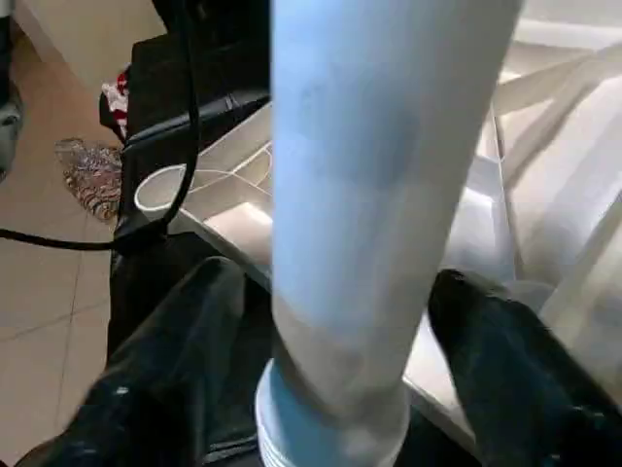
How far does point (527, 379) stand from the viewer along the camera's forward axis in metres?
0.07

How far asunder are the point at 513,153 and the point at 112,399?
0.967 feet

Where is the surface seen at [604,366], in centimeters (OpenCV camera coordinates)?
(14.1, 6.1, 18.1)

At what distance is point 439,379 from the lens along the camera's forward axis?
0.19m

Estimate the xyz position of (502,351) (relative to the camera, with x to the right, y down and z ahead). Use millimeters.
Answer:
(37, 22, 73)

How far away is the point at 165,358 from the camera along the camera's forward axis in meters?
0.07

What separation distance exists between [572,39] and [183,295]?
16.29 inches

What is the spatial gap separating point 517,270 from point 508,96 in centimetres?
17.1

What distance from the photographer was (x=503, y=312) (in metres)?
0.08

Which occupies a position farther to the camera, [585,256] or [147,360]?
[585,256]

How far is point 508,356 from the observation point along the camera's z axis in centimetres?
7.2

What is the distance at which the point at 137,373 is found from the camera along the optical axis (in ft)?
0.22

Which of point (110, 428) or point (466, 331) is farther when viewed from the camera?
point (466, 331)

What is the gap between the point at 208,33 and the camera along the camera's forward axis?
1.832 feet

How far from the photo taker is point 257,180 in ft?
1.05

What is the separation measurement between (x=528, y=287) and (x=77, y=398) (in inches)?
47.52

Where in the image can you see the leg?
[379,195]

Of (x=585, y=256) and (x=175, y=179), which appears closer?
(x=585, y=256)
